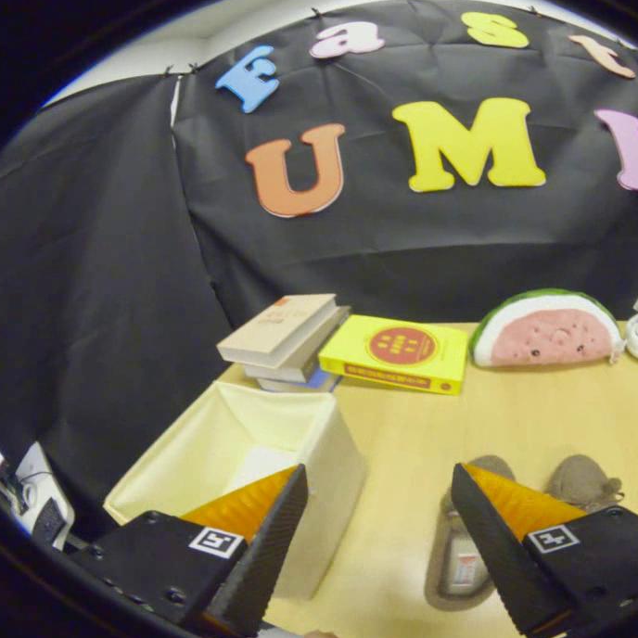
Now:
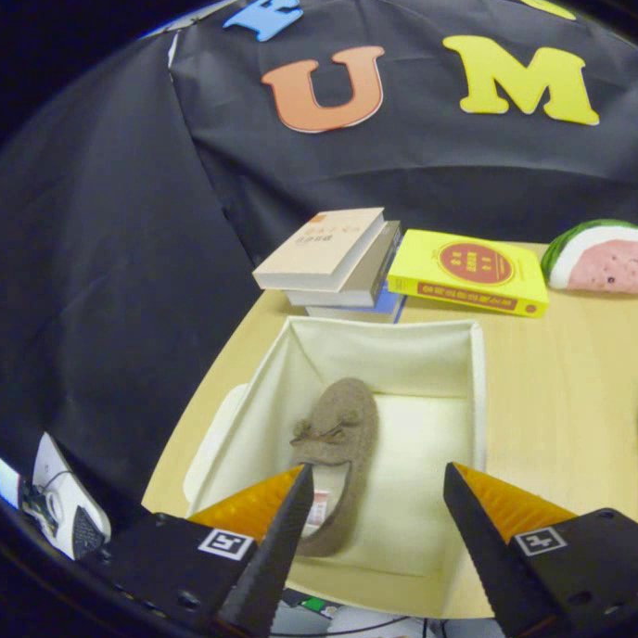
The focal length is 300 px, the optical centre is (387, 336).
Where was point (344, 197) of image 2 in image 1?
[311, 281]
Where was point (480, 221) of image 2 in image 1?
[427, 301]
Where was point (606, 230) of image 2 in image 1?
[531, 302]
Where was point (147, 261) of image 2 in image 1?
[144, 320]
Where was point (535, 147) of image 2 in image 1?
[480, 221]
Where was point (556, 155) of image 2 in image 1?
[502, 228]
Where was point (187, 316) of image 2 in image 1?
[174, 375]
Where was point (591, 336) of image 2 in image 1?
[509, 409]
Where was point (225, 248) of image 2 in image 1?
[211, 320]
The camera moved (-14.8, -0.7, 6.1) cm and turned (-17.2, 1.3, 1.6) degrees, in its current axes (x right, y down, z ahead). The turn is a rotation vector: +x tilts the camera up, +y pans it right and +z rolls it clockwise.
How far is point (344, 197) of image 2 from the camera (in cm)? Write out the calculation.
Match in image 1: (311, 281)
Lens distortion: too large to triangulate
Estimated depth ≈ 74.5 cm
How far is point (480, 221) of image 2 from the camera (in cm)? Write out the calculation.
Match in image 1: (427, 301)
Lens distortion: too large to triangulate
Estimated depth ≈ 72.3 cm
